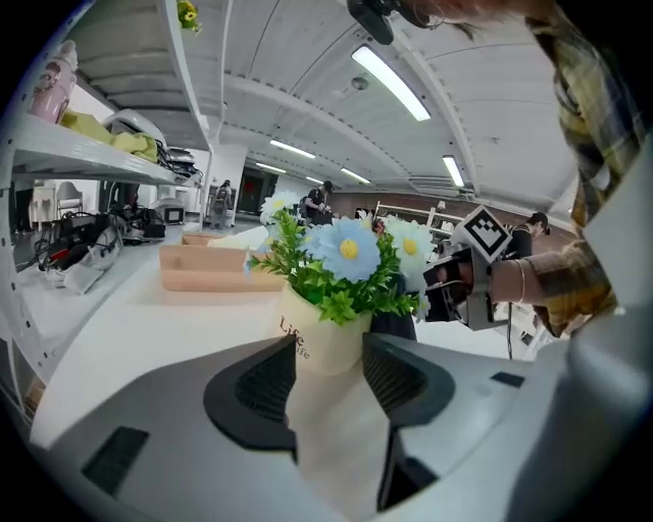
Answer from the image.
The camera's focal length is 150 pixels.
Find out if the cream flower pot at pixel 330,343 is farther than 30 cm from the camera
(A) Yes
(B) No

B

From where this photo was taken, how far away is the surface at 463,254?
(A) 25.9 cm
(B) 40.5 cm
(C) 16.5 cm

C

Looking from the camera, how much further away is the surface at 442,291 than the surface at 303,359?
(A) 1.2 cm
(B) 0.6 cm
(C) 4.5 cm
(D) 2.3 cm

C

